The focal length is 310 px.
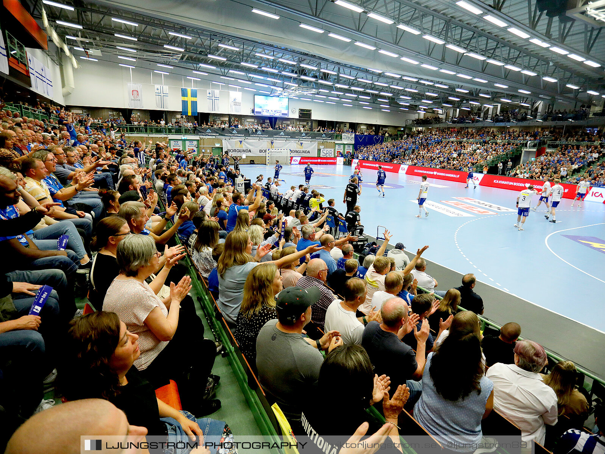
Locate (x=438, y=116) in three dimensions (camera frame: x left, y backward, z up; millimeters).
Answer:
(-20029, -44767, 16285)

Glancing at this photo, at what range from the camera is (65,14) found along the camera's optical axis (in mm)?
17629

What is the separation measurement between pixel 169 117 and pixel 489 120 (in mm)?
35846

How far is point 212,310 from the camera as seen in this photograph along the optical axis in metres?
3.45

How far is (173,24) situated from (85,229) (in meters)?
18.4

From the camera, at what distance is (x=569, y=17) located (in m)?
10.6

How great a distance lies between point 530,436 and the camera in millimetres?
2248

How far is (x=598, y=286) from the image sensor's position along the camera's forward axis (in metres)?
6.87

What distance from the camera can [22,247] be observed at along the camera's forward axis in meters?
2.55

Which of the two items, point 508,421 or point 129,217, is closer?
point 508,421

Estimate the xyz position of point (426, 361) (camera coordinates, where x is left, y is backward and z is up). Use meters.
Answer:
(-0.89, -2.17, -0.96)

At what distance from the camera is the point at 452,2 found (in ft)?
36.1

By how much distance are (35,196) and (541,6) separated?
14323mm

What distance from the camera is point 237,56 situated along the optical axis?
23192 millimetres

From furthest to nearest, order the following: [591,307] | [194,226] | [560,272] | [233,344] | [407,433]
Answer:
[560,272], [591,307], [194,226], [233,344], [407,433]

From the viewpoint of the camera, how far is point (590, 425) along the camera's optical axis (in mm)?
3052

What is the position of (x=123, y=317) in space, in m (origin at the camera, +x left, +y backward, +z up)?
(1.07, -1.86, -0.55)

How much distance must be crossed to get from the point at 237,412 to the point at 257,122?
38936 millimetres

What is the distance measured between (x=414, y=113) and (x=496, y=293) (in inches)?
1911

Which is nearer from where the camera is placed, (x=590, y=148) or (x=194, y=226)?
(x=194, y=226)

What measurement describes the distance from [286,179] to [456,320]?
21.1 metres

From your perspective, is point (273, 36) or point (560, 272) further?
point (273, 36)

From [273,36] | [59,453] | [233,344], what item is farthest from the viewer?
[273,36]
